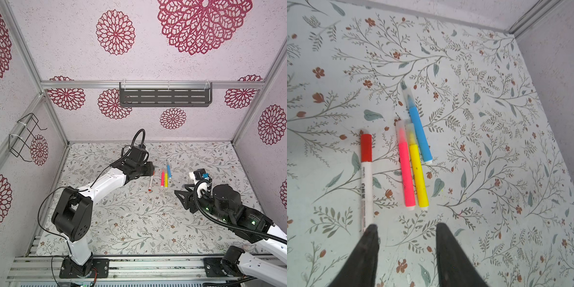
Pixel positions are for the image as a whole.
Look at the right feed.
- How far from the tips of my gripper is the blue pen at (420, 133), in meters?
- approximately 0.203 meters
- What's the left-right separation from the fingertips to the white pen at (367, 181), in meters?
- left 0.059 meters
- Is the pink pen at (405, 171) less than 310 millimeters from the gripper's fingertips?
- yes
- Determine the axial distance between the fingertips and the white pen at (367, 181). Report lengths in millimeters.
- approximately 126 millimeters
